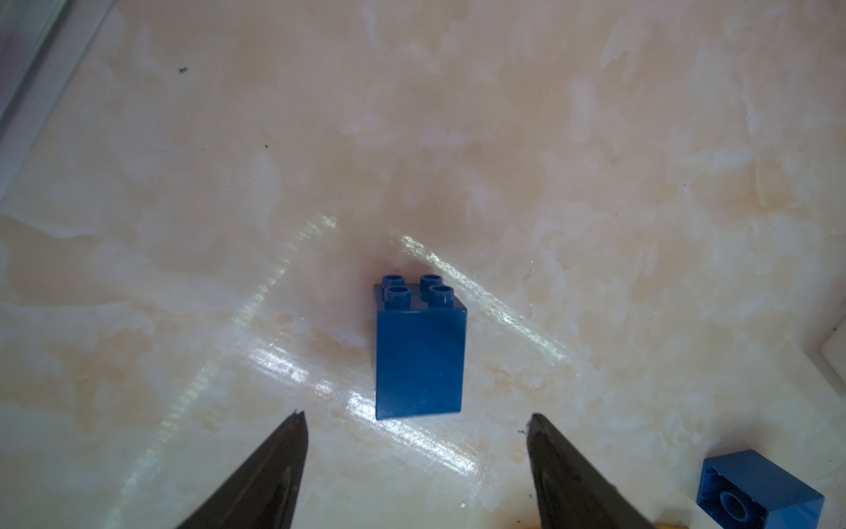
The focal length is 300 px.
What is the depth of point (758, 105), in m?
0.147
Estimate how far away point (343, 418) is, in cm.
13.7
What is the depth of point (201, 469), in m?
0.129
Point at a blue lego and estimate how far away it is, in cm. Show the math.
Pixel: (419, 352)
Edges: (376, 347), (465, 346)
Apparent size = √((465 - 376)² + (347 - 346)²) = 89 px
Real size ≈ 3.2 cm
Distance from the camera = focal length · real size / apparent size = 300 · 3.2 / 89 = 10.8 cm
